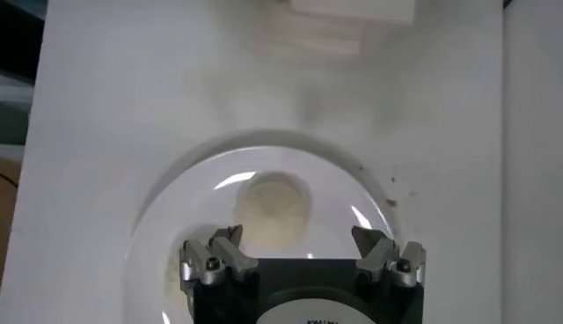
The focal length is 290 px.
Input: please estimate depth for the plate located at (168, 229)
Use a full sentence.
Output: Relative to the camera, the plate located at (168, 229) sits at a depth of 32.5 centimeters.
Input: What is the Euclidean distance between the baozi located at (273, 204) and point (161, 152)? Use a full sentence.
Output: A straight line from the baozi located at (273, 204) to point (161, 152) would be 14.9 centimeters long.
Input: distance from camera to the baozi located at (273, 204)? Use a full sentence.
Output: The estimated depth of the baozi located at (273, 204) from the camera is 34.5 centimeters.
Input: Point (415, 155) or point (346, 280), farther from camera? Use a full sentence.
Output: Comparing point (415, 155) with point (346, 280), the object at greater depth is point (415, 155).
Input: If I drew a straight line from point (226, 100) to point (346, 280), how long would it be? Use a full sentence.
Output: A straight line from point (226, 100) to point (346, 280) would be 27.2 centimeters long.
Input: Depth to point (330, 84), please. Use a full sentence.
Output: Point (330, 84) is at a depth of 37.1 centimeters.
